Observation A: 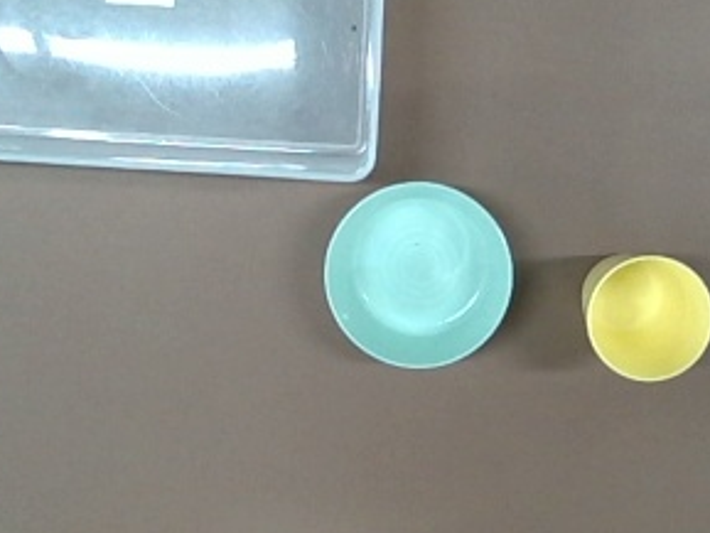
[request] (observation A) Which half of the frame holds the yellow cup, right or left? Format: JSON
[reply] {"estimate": "right"}
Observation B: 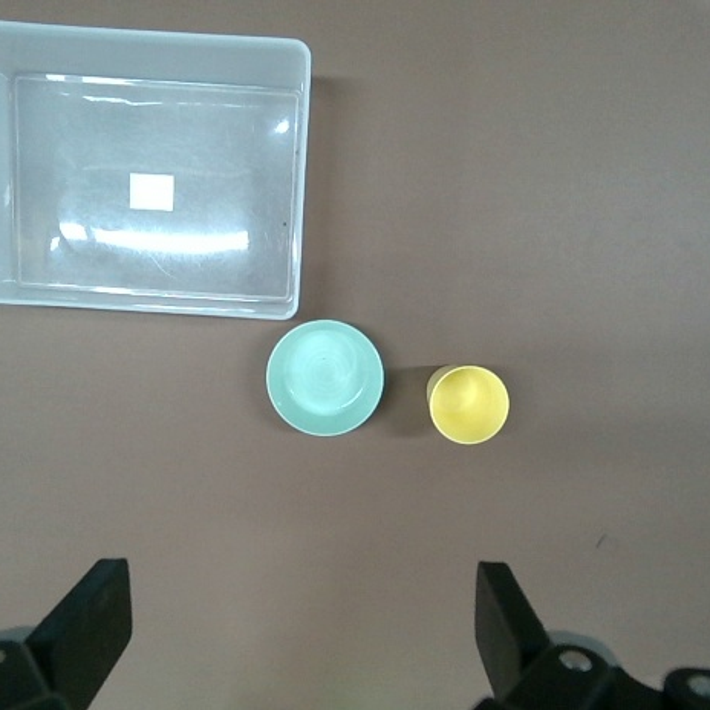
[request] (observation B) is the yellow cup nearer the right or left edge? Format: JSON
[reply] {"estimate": "right"}
